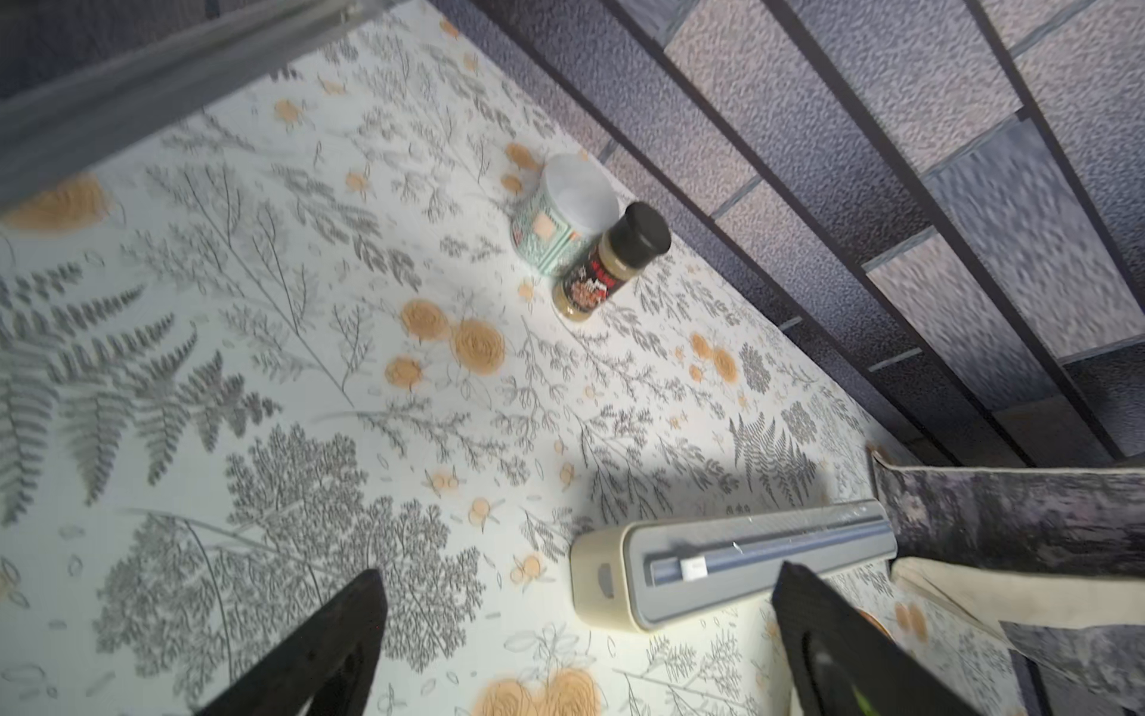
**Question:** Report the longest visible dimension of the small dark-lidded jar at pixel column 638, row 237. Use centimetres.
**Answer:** 10.9 cm

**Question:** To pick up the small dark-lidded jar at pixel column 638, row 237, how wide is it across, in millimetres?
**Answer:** 34 mm

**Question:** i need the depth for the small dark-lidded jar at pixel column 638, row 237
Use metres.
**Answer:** 0.271 m

